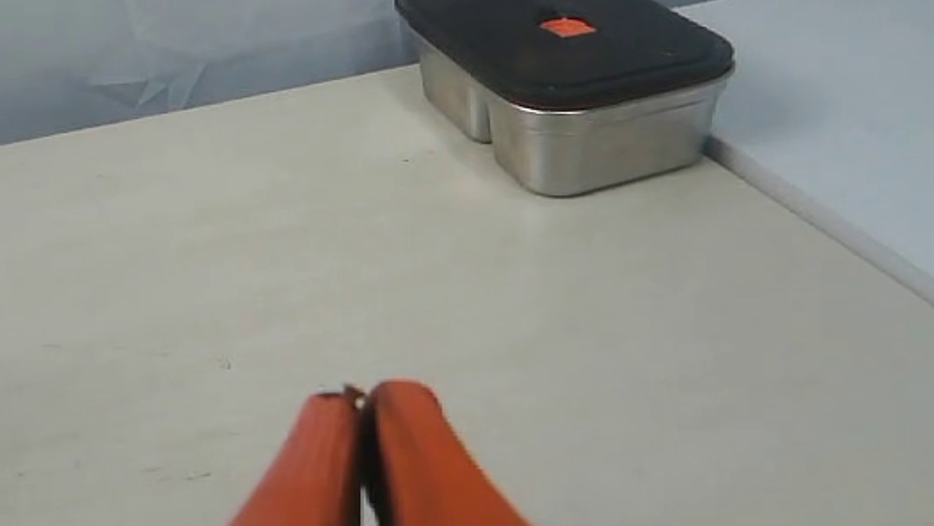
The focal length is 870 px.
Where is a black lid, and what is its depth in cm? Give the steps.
Pixel: (556, 38)
Endpoints: (421, 36), (720, 36)
Size in the image = 720 - 421 = 299 px
Actual size ≈ 18.4 cm
Depth = focal length × actual size / size in the image = 870 × 18.4 / 299 = 53.5 cm
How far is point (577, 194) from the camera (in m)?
0.51
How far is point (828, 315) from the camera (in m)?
0.40
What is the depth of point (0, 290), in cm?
47.8
